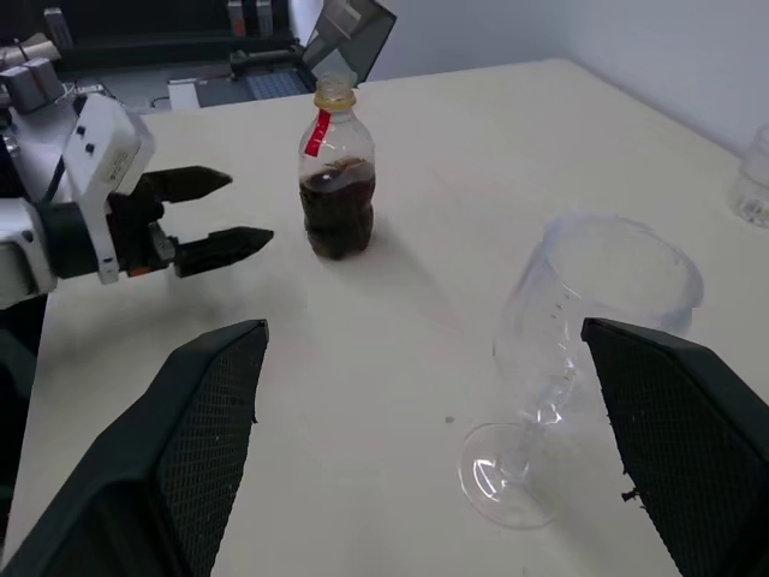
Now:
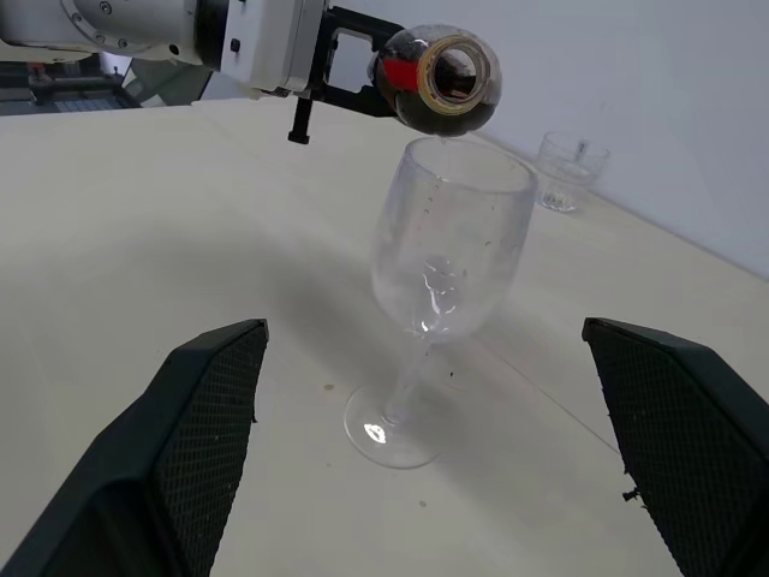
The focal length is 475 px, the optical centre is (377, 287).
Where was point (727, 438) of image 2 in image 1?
on the gripper
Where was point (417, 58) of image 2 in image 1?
moved
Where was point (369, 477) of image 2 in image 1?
[475, 527]
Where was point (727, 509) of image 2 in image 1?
on the gripper
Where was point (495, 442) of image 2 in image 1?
[620, 519]
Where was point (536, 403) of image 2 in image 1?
hidden
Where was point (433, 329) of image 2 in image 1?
[554, 419]
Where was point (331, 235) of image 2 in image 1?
[477, 244]
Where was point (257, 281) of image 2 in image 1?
[397, 294]
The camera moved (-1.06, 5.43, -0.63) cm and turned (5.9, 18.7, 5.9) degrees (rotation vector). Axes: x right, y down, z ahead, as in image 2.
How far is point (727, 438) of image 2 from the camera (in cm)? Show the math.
Match in image 1: it moves with the camera, so can't triangulate
Estimated depth ≈ 6.2 cm
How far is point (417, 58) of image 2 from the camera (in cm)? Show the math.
Match in image 1: it moved, so can't triangulate
Estimated depth ≈ 21.2 cm
